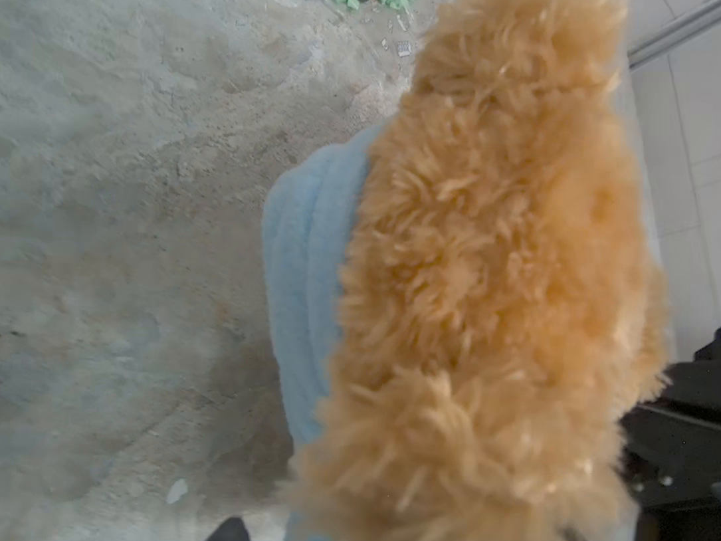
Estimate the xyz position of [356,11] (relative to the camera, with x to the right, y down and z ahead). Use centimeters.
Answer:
(-0.2, -17.1, 32.3)

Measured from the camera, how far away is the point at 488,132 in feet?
0.260

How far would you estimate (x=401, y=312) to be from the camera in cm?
7.4

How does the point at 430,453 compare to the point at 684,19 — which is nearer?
the point at 430,453

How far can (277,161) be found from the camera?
25.6 cm

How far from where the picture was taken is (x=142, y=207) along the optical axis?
0.680ft

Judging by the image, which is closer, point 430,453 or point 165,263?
point 430,453

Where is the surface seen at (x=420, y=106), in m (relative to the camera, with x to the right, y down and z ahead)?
(0.012, -0.029, 0.085)

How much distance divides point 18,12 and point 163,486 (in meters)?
0.191

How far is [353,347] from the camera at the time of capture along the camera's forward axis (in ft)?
0.249

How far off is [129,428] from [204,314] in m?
0.053

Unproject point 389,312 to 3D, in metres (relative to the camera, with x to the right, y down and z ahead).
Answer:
(0.005, 0.007, 0.075)

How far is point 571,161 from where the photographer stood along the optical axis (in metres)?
0.075

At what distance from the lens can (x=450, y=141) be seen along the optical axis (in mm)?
80

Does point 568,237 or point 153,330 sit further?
point 153,330

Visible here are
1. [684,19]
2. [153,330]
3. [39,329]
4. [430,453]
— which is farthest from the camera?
[684,19]

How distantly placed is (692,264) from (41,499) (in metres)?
0.834

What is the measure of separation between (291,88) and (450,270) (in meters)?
0.230

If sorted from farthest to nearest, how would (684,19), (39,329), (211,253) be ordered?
(684,19)
(211,253)
(39,329)

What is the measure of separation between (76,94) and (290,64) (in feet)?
0.387

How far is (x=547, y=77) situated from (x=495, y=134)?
13 mm

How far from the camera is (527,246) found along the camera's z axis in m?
0.075

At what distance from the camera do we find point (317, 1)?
303 millimetres
